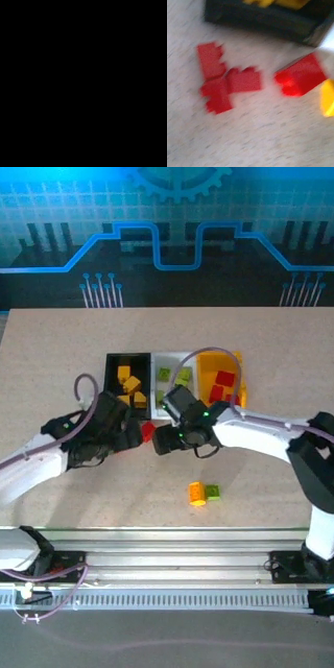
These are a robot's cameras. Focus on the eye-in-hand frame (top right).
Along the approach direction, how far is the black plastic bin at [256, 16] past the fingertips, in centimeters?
~11.1 centimeters
